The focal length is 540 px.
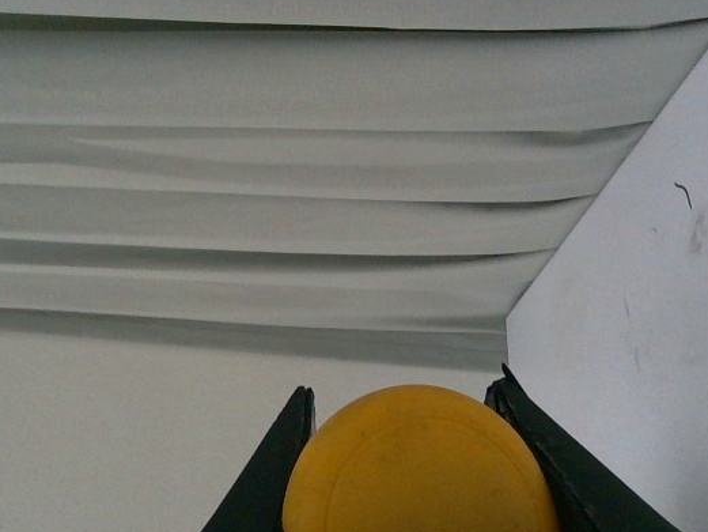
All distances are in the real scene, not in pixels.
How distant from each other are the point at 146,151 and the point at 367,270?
0.324 meters

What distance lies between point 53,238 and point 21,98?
26.6 centimetres

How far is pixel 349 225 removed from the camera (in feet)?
1.992

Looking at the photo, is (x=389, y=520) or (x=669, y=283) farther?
(x=669, y=283)

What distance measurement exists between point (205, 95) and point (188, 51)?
0.038 meters

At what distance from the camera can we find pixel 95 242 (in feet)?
2.108

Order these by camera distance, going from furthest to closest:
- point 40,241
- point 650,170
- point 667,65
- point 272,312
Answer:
point 272,312
point 40,241
point 650,170
point 667,65

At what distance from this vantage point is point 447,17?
1.174 feet

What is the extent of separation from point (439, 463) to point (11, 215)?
661 millimetres

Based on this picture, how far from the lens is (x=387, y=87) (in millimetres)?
416

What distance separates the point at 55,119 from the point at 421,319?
1.991ft

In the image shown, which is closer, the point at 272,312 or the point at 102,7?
the point at 102,7

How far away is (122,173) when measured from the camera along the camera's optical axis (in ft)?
1.698

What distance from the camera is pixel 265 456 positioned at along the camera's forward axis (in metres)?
0.077

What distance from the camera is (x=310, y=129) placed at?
0.463 m

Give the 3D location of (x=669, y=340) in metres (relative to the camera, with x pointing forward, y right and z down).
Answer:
(0.453, 0.261, 0.062)

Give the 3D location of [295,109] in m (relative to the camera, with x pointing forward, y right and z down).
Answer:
(0.429, -0.046, -0.124)

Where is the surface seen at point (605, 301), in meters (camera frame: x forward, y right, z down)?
(0.568, 0.261, 0.037)

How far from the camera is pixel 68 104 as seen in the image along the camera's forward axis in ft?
1.359

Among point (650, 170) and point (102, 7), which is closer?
point (102, 7)

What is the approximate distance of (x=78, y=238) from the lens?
634mm

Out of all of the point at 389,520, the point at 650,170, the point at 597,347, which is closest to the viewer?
the point at 389,520

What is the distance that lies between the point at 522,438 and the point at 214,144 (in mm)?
446
